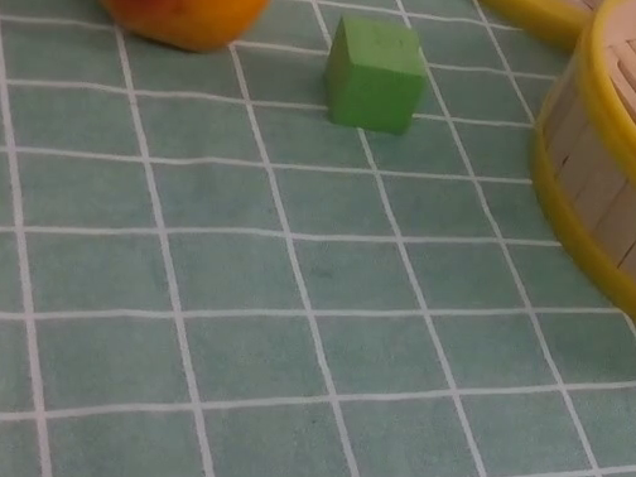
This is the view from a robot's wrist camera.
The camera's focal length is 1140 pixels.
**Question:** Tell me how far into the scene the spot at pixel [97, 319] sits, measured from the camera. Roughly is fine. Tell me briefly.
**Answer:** Looks like 42 cm.

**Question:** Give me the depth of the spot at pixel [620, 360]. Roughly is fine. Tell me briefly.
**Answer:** Estimated at 48 cm.

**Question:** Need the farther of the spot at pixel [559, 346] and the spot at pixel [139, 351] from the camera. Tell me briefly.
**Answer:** The spot at pixel [559, 346], by depth.

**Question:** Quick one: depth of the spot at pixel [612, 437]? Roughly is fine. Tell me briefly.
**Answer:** About 45 cm.

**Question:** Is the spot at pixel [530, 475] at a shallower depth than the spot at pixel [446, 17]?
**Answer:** Yes

